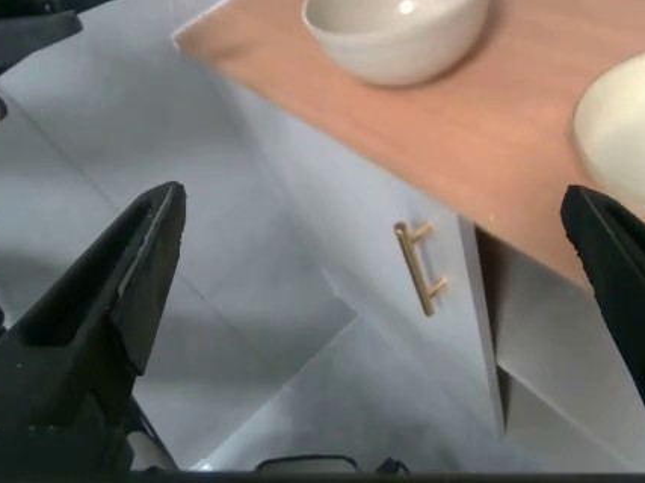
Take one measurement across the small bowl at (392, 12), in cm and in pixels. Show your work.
Actual size ≈ 13.9 cm
Endpoints: (302, 12), (487, 12)
Apparent size = 487 − 302 = 185 px
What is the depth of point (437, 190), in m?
0.317
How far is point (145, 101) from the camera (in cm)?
62.0
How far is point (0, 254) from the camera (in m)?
0.615
